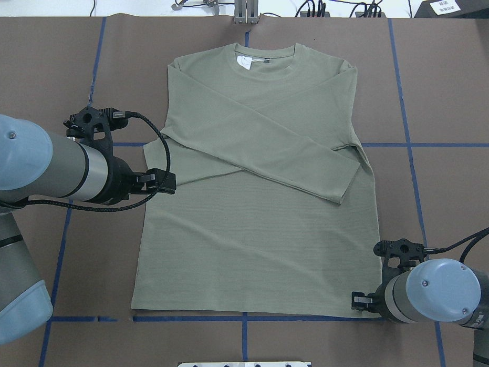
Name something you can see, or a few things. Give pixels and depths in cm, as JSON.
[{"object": "olive green long-sleeve shirt", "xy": [262, 181], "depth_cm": 86.5}, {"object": "white paper hang tag", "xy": [243, 61], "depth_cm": 98.2}, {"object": "aluminium frame post", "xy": [246, 11], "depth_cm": 99.1}]
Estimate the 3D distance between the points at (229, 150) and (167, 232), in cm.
24.1
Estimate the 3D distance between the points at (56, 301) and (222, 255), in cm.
35.6
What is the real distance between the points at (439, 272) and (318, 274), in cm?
35.0
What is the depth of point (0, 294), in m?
0.410
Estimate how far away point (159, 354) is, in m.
0.732
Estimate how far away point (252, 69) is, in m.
0.972
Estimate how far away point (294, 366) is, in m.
0.713
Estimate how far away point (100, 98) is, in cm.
93.8
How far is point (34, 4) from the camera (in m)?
1.199
